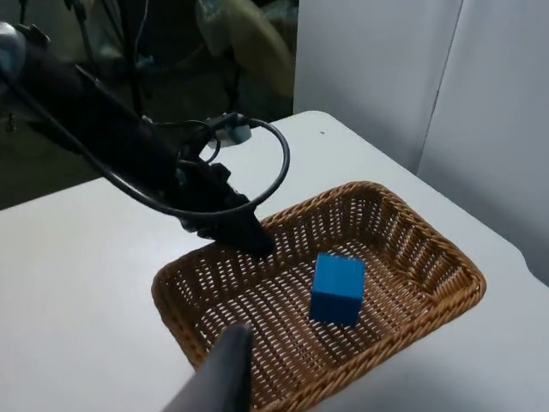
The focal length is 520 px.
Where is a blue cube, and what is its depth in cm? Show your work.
Location: (338, 283)
Endpoints: (332, 321), (343, 257)
Apparent size = √((343 − 332)² + (321 − 257)²) = 65 px
Real size ≈ 6.7 cm
Distance from the camera = focal length × real size ÷ apparent size = 520 × 6.7 ÷ 65 = 53.6 cm
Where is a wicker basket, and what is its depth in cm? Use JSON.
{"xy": [422, 282], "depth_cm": 60.4}
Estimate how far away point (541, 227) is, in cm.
79.3
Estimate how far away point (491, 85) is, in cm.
76.9
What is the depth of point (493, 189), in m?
0.841
